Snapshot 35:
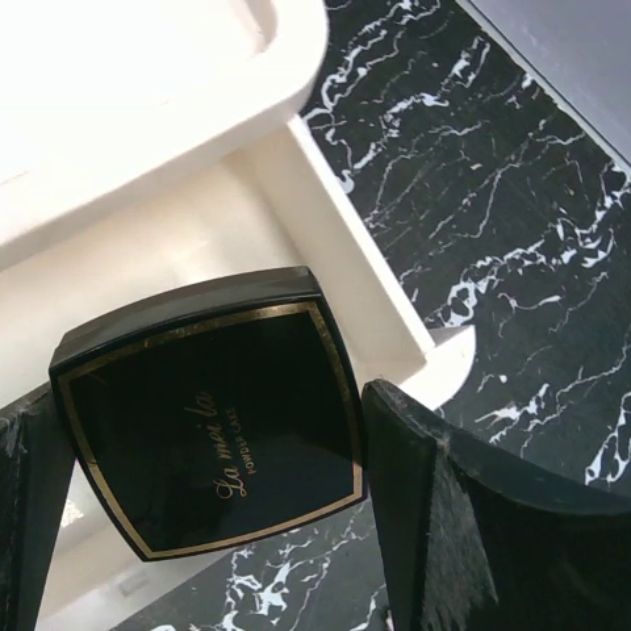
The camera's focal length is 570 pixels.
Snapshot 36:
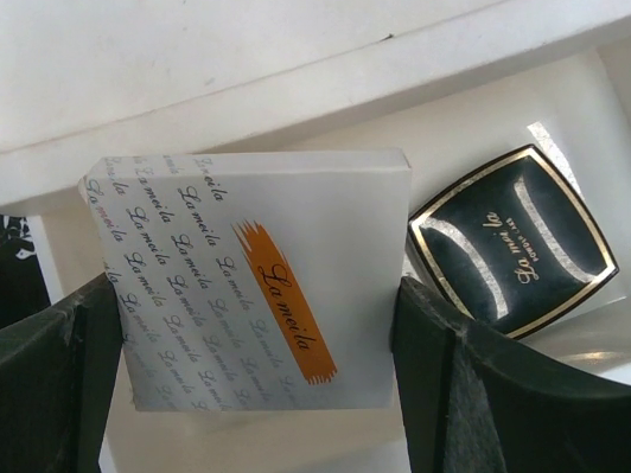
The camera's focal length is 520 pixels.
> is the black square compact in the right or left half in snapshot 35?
Left
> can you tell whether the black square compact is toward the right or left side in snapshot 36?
Right
